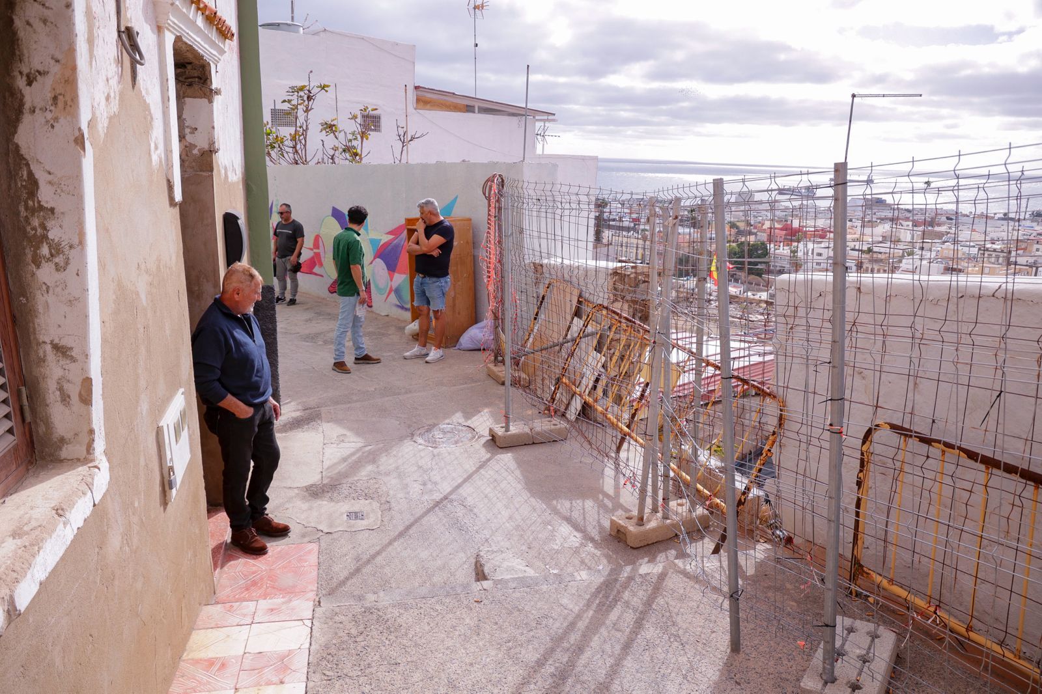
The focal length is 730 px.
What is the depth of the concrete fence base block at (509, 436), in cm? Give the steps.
Endpoints: (490, 437), (531, 432)
Real span ≈ 35.9 cm
Apparent span = √((531 − 490)² + (437 − 432)²) = 41 px
Depth = focal length × real span ÷ apparent span = 730 × 35.9 ÷ 41 = 639.2 cm
